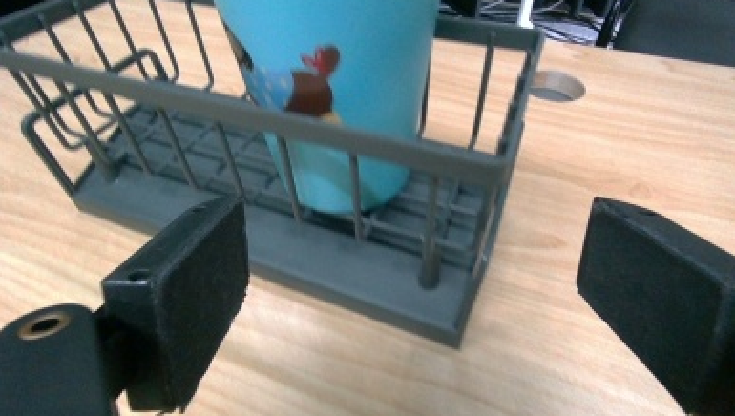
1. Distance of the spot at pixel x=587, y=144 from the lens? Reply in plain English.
From the lens, the spot at pixel x=587, y=144 is about 27.7 cm away.
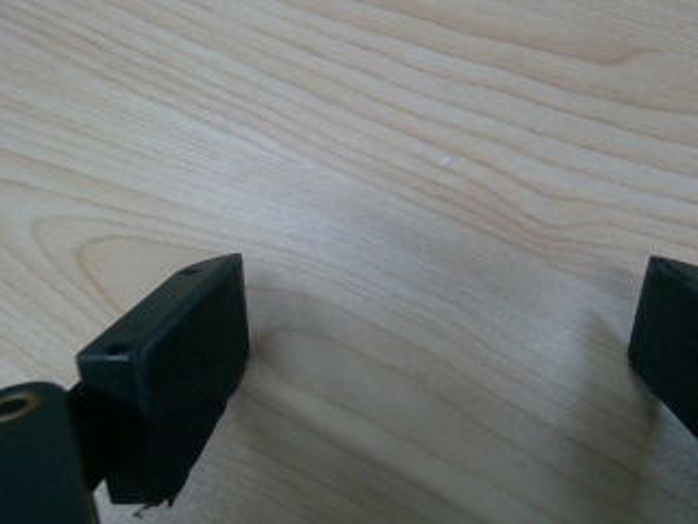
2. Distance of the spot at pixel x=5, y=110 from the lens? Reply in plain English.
From the lens, the spot at pixel x=5, y=110 is about 14.5 cm away.
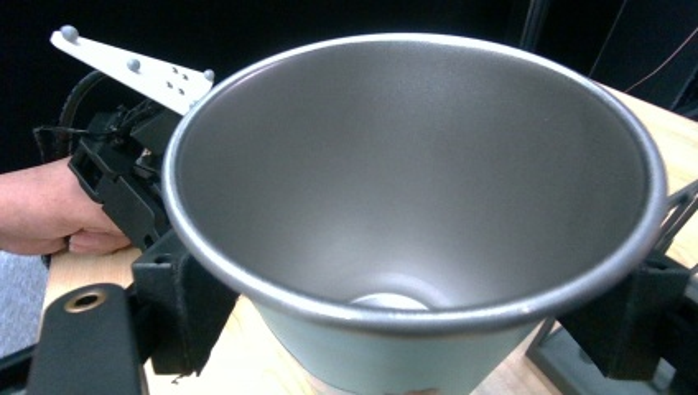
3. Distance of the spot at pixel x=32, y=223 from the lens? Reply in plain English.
From the lens, the spot at pixel x=32, y=223 is about 23.2 cm away.
